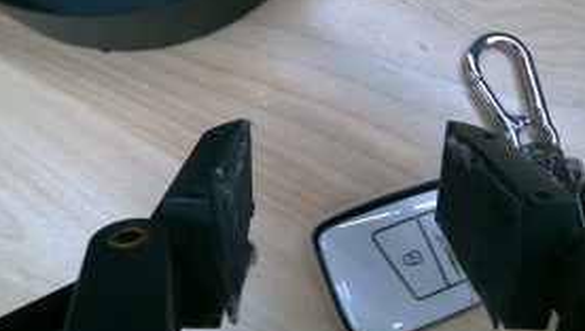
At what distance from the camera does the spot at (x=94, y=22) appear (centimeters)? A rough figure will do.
13 centimeters.
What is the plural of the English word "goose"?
Geese
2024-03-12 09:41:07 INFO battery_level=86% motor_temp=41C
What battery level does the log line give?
86%
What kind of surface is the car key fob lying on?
A light wooden surface
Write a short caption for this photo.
Gripper reaching toward a car key
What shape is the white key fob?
It is a rectangle with rounded corners.
